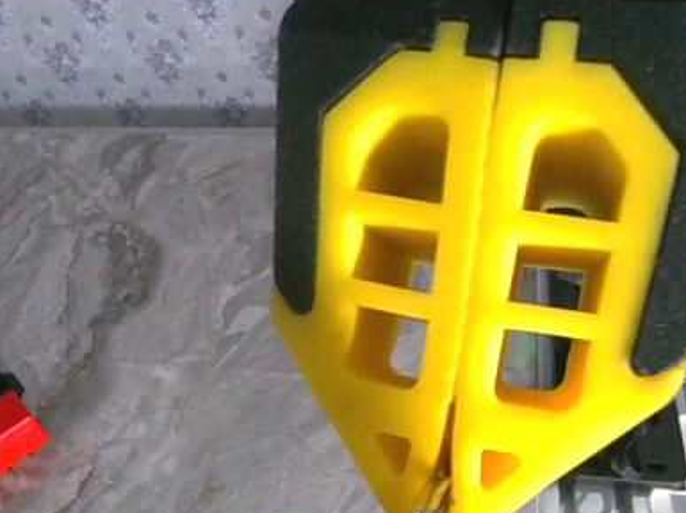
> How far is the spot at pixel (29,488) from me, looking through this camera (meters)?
0.419 meters.
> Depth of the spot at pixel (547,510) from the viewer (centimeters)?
37.6 centimeters.
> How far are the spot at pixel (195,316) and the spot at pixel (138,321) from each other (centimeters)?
4.3 centimeters.
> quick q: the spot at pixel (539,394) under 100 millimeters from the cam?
Yes.
